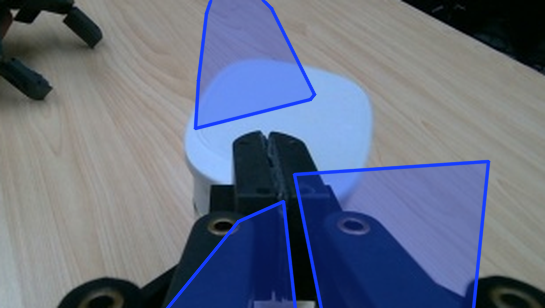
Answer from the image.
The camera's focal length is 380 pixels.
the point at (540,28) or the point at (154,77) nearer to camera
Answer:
point at (154,77)
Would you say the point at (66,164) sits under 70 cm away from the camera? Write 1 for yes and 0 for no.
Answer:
1
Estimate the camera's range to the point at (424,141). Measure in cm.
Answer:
34.3
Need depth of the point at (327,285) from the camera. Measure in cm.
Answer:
7.6
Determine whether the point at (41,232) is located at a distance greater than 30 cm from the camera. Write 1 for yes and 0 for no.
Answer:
0
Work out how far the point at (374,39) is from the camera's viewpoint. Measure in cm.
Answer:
46.2
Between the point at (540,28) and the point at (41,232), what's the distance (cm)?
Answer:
228.8
